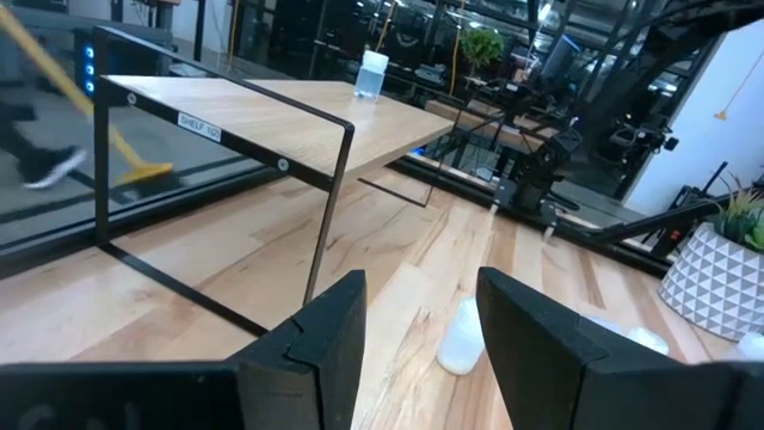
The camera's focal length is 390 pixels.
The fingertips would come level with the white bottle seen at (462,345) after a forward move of 16.7 centimeters.
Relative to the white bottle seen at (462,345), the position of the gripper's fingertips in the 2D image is higher.
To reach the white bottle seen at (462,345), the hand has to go right.
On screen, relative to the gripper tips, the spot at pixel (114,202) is higher.
